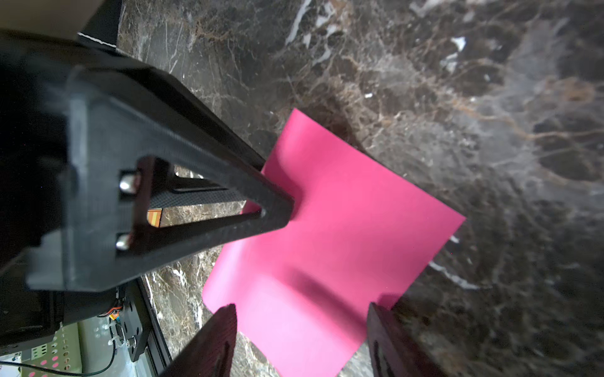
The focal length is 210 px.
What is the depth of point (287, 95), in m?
0.13
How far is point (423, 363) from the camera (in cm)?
6.3
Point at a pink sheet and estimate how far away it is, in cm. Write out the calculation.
Location: (303, 276)
Opposite edges: (260, 349), (379, 164)
Apparent size = sqrt((379 - 260)^2 + (349 - 164)^2) = 220 px
True size ≈ 11.1 cm
Depth = focal length * true size / apparent size = 210 * 11.1 / 220 = 10.6 cm
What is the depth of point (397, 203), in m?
0.09
